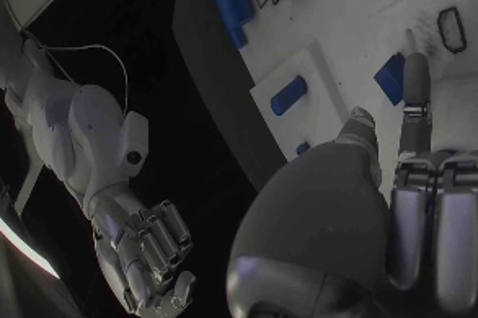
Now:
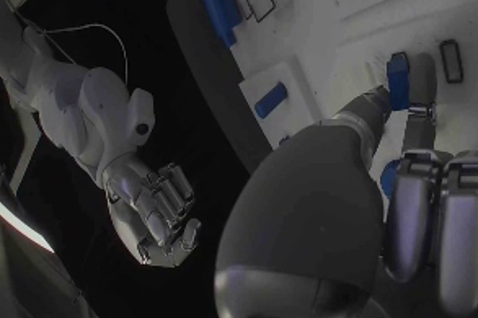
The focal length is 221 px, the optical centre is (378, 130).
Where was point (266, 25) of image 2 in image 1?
[283, 11]
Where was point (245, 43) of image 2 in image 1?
[257, 40]
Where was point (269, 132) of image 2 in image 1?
[284, 141]
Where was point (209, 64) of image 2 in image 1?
[218, 78]
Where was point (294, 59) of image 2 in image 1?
[315, 46]
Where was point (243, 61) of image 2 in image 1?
[255, 62]
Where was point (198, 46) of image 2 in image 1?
[206, 60]
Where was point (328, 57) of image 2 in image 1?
[358, 35]
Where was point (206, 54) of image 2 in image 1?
[214, 67]
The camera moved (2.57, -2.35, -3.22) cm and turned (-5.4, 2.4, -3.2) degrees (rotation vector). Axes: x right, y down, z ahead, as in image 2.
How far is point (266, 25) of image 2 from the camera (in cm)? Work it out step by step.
Match in image 1: (283, 11)
Lens distortion: too large to triangulate
Estimated depth ≈ 21.3 cm
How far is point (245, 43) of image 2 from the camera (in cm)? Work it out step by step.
Match in image 1: (257, 40)
Lens distortion: too large to triangulate
Estimated depth ≈ 25.1 cm
